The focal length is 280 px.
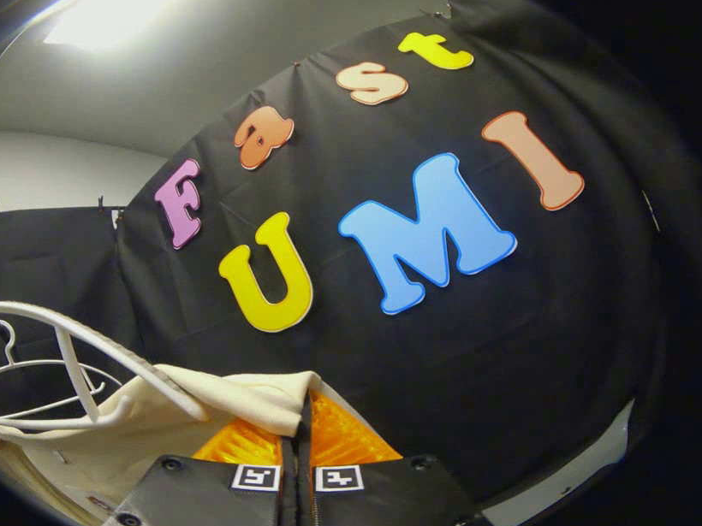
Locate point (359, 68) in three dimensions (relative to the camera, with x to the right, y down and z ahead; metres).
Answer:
(0.064, -0.669, 0.642)

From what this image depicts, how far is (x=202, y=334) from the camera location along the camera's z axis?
2.489 feet

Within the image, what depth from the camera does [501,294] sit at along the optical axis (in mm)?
549

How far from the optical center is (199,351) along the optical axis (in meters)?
0.755

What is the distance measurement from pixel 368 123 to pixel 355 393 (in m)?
0.778

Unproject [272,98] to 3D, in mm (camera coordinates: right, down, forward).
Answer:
(-229, -631, 742)

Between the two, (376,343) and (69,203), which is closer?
(376,343)

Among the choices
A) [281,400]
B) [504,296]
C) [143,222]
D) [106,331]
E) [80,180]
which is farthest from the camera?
[80,180]

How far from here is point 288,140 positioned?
0.707m

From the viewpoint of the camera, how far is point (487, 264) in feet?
1.811

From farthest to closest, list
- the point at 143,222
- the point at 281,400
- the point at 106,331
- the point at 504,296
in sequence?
the point at 143,222 > the point at 106,331 > the point at 504,296 > the point at 281,400

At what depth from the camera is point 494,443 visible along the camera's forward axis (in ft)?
1.667

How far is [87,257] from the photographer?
2.487 feet

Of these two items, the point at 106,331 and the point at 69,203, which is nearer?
the point at 106,331

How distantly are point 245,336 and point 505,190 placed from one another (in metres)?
0.799

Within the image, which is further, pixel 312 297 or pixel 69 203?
pixel 69 203

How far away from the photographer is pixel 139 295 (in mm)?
873

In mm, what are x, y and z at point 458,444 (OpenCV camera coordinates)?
(314, 521, 531)

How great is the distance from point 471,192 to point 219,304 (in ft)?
2.502

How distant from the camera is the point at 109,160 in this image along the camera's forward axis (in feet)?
4.653

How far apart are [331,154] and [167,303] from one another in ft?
2.619

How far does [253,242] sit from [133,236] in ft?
2.270

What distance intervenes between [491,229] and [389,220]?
235mm
